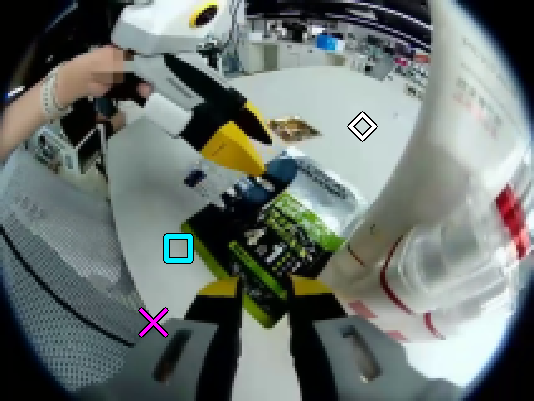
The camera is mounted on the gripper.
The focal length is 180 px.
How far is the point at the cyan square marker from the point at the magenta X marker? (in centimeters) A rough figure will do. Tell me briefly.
Approximately 7 centimeters.
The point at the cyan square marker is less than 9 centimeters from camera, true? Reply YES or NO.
NO
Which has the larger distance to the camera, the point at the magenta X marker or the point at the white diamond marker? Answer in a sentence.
The point at the white diamond marker, it's more distant.
